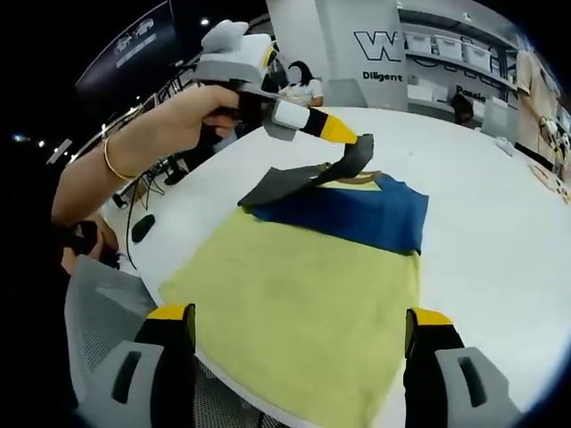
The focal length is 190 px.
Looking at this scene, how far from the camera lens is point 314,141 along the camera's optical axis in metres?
0.568

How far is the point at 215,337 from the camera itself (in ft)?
0.635

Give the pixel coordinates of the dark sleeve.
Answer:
[343, 164]

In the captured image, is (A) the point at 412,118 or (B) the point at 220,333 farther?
(A) the point at 412,118

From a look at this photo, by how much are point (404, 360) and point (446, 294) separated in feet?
0.328

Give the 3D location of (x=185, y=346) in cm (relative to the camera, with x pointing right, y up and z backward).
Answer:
(-5.2, -5.8, -6.2)

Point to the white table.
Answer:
(500,223)

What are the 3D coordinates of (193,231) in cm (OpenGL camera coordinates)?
(-21.9, -1.8, -35.8)

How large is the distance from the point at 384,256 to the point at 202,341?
0.888ft

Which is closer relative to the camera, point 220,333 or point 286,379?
point 286,379

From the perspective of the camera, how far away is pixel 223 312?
21.9 cm

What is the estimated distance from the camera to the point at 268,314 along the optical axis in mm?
210

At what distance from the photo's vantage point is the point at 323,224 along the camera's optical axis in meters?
0.294

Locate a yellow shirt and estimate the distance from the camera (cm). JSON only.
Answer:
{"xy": [303, 303], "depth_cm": 21.1}

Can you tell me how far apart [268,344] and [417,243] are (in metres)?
0.227

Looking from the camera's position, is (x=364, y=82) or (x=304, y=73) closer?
(x=304, y=73)

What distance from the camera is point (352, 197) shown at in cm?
32.4

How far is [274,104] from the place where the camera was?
0.467 feet

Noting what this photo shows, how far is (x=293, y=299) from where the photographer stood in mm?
218

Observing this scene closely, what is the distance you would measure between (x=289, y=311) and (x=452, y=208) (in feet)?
1.093
